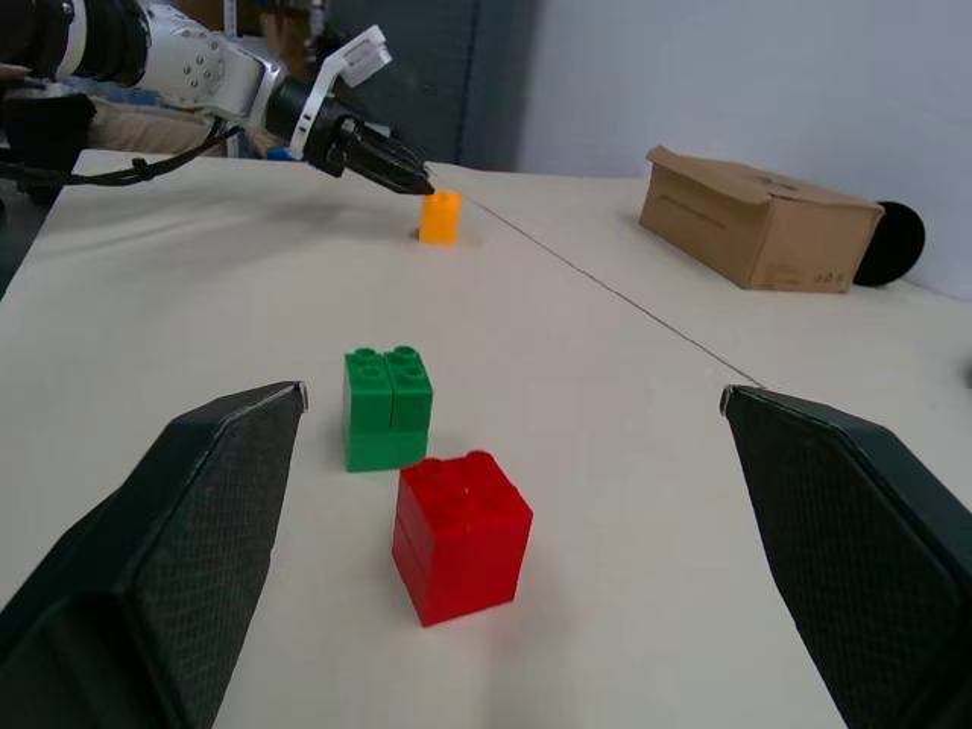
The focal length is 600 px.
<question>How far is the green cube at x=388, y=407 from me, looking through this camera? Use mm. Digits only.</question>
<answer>224</answer>
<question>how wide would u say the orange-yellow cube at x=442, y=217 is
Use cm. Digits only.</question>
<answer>3.1</answer>
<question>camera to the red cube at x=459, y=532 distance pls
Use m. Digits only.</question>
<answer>0.163</answer>
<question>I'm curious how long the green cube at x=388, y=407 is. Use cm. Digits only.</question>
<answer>4.7</answer>
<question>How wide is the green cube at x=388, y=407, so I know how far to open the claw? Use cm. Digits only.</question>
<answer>3.2</answer>
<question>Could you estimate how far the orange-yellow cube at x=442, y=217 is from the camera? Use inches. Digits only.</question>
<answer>19.3</answer>
